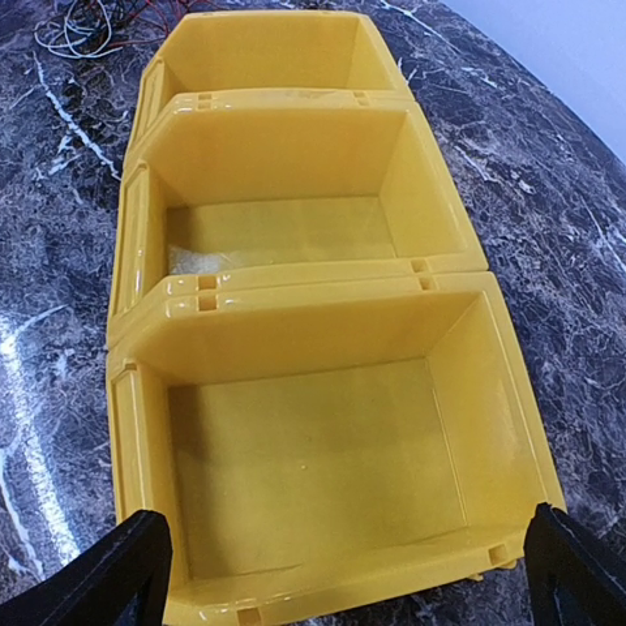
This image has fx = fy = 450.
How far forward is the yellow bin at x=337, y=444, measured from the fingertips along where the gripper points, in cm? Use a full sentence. Counting only the direction the gripper points, the yellow bin at x=337, y=444 is ahead of the jaw tips by 11.0 cm.
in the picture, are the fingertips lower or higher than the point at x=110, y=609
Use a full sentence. In the picture, the fingertips appear higher than the point at x=110, y=609.
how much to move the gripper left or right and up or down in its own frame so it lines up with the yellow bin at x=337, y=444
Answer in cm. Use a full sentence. The in-plane displacement from the gripper axis to the yellow bin at x=337, y=444 amounts to 0.6 cm left and 6.8 cm down.
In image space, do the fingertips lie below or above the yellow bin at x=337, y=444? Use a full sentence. In the image, the fingertips are below the yellow bin at x=337, y=444.
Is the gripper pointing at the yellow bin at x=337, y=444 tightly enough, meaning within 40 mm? No
